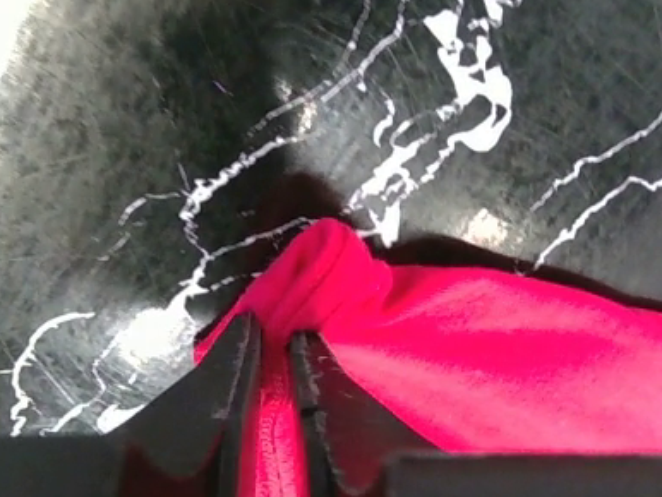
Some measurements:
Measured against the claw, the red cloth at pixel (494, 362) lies right.
